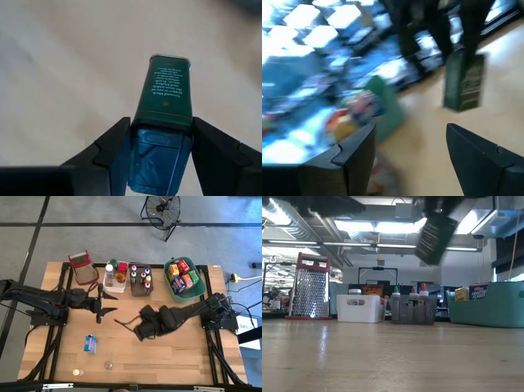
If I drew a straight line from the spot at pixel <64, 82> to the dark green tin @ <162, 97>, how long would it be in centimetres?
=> About 23.3 centimeters.
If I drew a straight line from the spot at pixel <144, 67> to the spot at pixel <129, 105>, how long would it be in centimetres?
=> About 6.2 centimeters.
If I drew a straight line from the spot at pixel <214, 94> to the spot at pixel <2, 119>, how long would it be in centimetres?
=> About 32.1 centimeters.
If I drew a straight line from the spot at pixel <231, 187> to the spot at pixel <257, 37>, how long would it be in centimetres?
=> About 31.3 centimeters.
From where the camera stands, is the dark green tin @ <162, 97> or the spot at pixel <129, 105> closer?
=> The dark green tin @ <162, 97>.
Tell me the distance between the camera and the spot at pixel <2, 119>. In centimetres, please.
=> About 31.0 centimeters.
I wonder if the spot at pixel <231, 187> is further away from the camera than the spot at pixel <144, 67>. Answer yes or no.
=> No.
